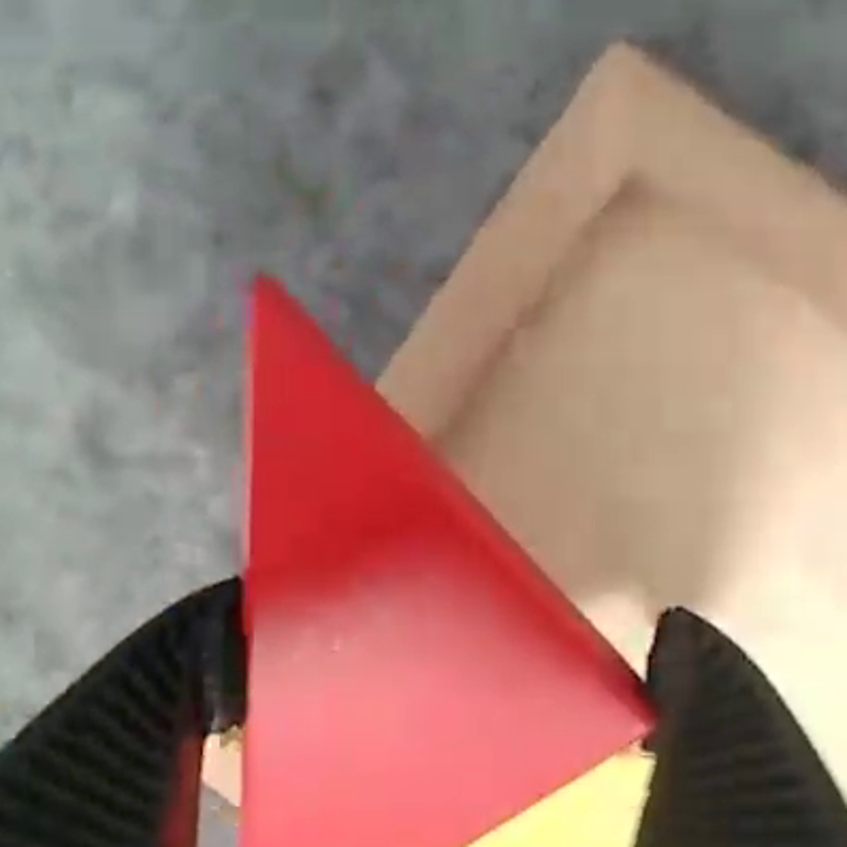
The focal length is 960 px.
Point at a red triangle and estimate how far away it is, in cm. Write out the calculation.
Location: (429, 688)
Endpoints: (248, 627), (596, 633)
Size in pixels = sqrt((596 - 248)^2 + (633 - 627)^2) = 348 px
True size: about 3.8 cm
Distance = focal length * true size / size in pixels = 960 * 3.8 / 348 = 10.5 cm
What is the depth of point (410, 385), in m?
0.121
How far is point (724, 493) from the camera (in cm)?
12.1
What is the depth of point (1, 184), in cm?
14.0
